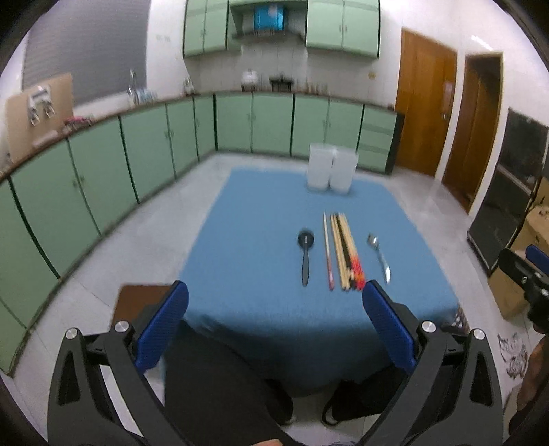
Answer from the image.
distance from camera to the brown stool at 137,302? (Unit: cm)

Maybe 57 cm.

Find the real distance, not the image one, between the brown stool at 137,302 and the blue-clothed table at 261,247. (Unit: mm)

Around 506 mm, point to point.

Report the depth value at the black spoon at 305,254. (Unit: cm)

Roughly 42 cm from the viewpoint.

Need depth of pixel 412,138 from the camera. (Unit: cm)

It's 227 cm away.

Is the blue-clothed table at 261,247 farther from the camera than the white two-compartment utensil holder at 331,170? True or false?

False.

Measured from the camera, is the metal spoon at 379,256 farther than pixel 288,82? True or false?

False.

